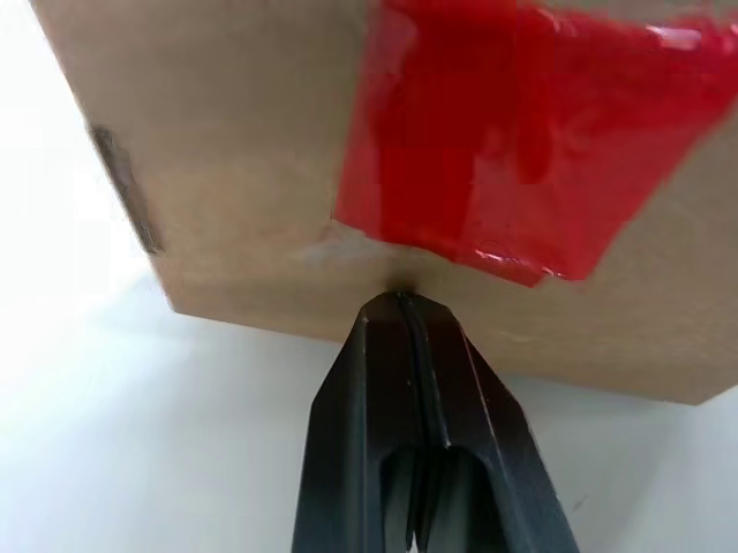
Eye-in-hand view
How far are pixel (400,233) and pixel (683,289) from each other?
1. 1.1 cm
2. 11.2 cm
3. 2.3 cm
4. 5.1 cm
4
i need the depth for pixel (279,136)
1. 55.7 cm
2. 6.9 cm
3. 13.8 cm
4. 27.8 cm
2
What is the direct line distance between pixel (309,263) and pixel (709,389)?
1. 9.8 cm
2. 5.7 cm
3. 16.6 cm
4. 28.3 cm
1
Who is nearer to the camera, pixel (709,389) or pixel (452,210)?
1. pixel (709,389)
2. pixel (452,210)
2
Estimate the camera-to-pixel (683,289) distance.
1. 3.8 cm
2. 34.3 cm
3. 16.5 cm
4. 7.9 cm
4
